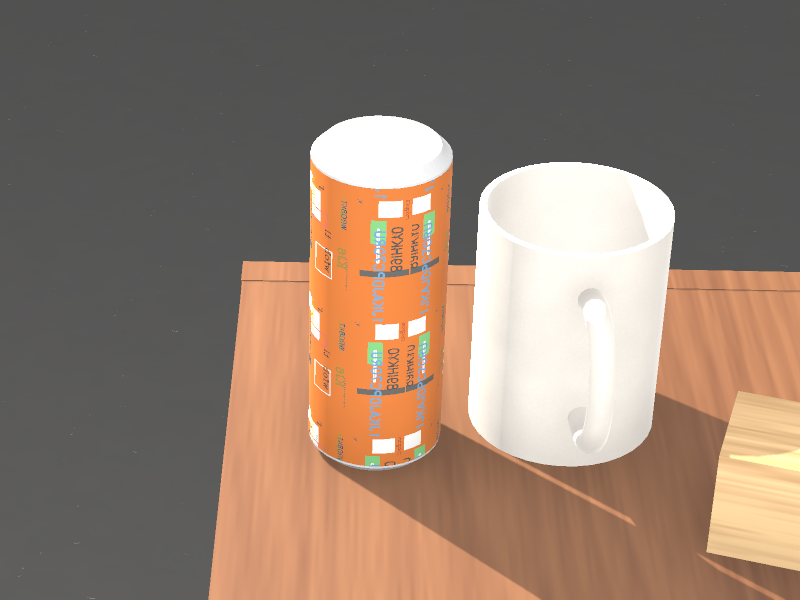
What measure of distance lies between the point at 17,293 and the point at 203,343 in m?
0.343

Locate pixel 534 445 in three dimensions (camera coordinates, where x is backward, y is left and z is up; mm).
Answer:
(-831, -53, -58)

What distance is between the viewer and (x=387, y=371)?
31.41 inches

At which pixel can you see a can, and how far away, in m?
(378, 290), 0.779 m

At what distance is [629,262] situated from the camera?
78.9 cm

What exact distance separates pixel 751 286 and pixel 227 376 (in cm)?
231.1

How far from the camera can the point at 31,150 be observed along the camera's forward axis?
12.586ft

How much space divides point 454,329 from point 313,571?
0.178 meters

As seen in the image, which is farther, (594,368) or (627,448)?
(627,448)

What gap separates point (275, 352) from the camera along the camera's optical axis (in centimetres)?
89.8

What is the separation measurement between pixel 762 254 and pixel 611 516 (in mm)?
2839

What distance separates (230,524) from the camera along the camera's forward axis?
0.795 m

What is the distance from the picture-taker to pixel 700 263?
3.556 metres

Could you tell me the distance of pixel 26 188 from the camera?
3.713 meters

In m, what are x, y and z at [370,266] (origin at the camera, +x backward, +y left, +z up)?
(-0.773, 0.011, 0.012)

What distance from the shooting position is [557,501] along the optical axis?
813mm

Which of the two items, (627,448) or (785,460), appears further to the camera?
(627,448)
